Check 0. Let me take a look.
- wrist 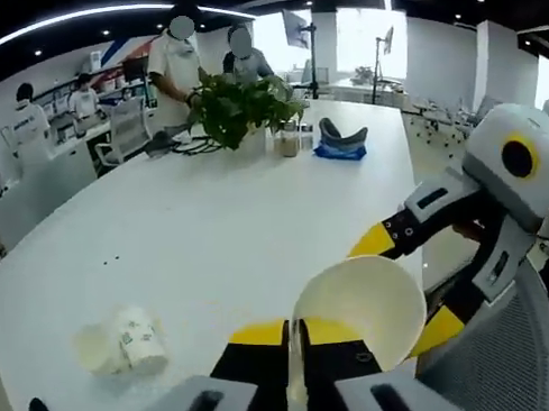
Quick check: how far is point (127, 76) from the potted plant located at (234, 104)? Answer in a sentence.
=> Measured in 3D, the distance from point (127, 76) to the potted plant located at (234, 104) is 3.609 m.
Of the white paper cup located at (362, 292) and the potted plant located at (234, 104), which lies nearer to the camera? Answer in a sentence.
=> Comparing the white paper cup located at (362, 292) with the potted plant located at (234, 104), the nearer to the camera is the white paper cup.
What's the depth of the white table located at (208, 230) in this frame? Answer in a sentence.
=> The photo places the white table located at (208, 230) at a depth of 0.511 m.
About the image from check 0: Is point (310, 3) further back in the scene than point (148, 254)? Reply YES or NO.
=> YES
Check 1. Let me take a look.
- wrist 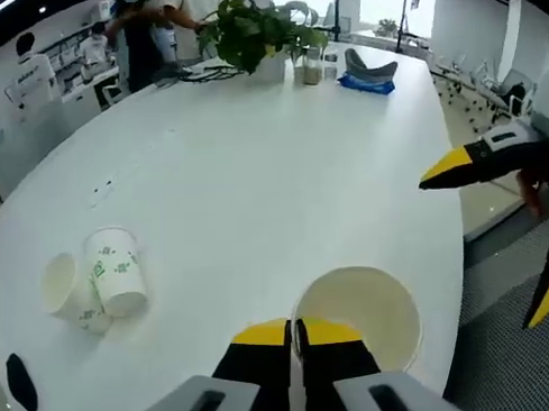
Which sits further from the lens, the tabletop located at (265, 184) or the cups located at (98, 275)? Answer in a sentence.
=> Of the two, the cups located at (98, 275) and the tabletop located at (265, 184), the farther is the tabletop.
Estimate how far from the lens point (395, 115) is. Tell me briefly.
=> The z-distance from the camera to point (395, 115) is 0.517 m.
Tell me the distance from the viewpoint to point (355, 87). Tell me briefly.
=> Point (355, 87) has a depth from the camera of 0.637 m.
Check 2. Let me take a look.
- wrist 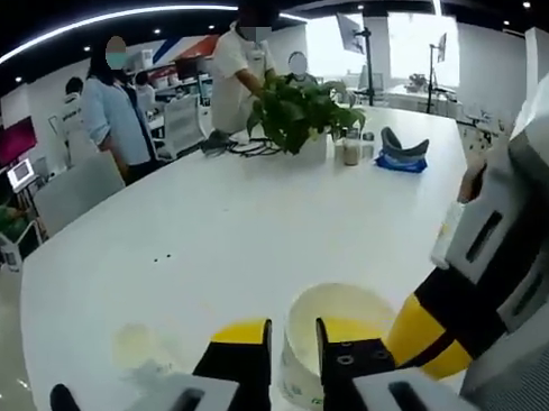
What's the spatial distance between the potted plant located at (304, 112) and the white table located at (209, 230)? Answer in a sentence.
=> The real-world distance between the potted plant located at (304, 112) and the white table located at (209, 230) is approximately 0.432 m.
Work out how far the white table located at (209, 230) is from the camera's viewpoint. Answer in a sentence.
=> Looking through the camera, the white table located at (209, 230) is about 0.560 m away.
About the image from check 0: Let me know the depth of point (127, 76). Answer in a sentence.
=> The estimated depth of point (127, 76) from the camera is 2.870 m.
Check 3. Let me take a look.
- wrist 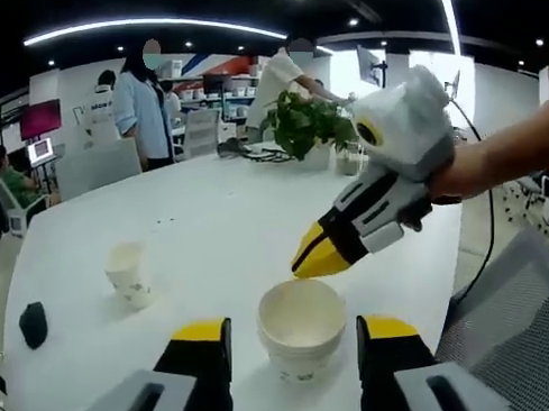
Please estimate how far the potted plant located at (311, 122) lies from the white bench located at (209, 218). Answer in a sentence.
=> The estimated distance from the white bench located at (209, 218) to the potted plant located at (311, 122) is 0.466 m.
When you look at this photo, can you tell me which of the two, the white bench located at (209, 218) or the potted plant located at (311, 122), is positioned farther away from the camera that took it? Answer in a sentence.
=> Of the white bench located at (209, 218) and the potted plant located at (311, 122), the more remote from the camera is the potted plant.
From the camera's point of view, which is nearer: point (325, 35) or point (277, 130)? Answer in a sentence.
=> From the camera's viewpoint, the closer of point (325, 35) and point (277, 130) is point (277, 130).
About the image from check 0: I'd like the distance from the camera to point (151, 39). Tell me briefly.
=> The z-distance from the camera to point (151, 39) is 4.202 m.
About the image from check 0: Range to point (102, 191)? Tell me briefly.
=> In camera coordinates, point (102, 191) has a depth of 0.743 m.
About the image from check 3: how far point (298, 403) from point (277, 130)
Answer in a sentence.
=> A string stretched from point (298, 403) to point (277, 130) would measure 0.850 m.
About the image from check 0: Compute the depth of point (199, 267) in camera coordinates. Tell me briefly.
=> The depth at point (199, 267) is 0.421 m.
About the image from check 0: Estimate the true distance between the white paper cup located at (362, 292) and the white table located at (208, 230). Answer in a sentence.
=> From the white paper cup located at (362, 292) to the white table located at (208, 230) it is 0.435 m.
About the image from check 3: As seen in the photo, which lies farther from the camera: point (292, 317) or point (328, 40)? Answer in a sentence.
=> Between point (292, 317) and point (328, 40), the more distant from the lens is point (328, 40).
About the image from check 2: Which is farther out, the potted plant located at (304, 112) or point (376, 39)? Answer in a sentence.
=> Checking the potted plant located at (304, 112) against point (376, 39), the farther from the camera turns out to be point (376, 39).
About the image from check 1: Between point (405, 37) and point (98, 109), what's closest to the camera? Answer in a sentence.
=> In the depth comparison of point (405, 37) and point (98, 109), the closer one is point (98, 109).
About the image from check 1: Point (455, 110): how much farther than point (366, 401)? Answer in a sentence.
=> The distance from the camera to point (455, 110) exceeds that to point (366, 401) by 2.451 m.
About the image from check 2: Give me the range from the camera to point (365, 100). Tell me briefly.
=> The distance from the camera to point (365, 100) is 2.079 m.
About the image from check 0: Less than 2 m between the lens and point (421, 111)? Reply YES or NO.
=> NO
